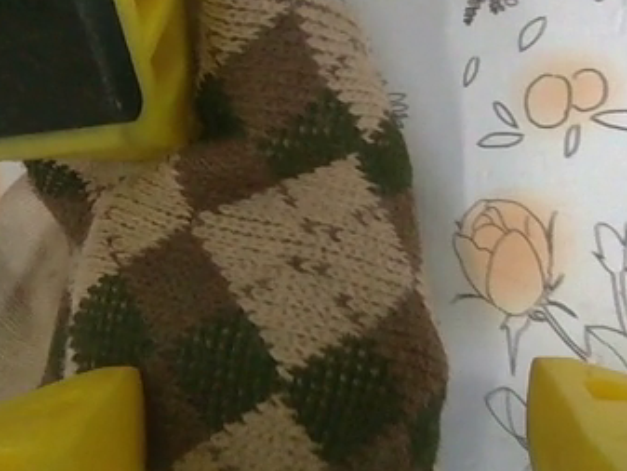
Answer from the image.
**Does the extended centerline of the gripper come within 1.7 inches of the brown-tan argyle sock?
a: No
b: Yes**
b: Yes

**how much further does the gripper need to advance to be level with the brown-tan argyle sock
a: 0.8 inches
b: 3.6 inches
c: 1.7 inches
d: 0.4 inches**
d: 0.4 inches

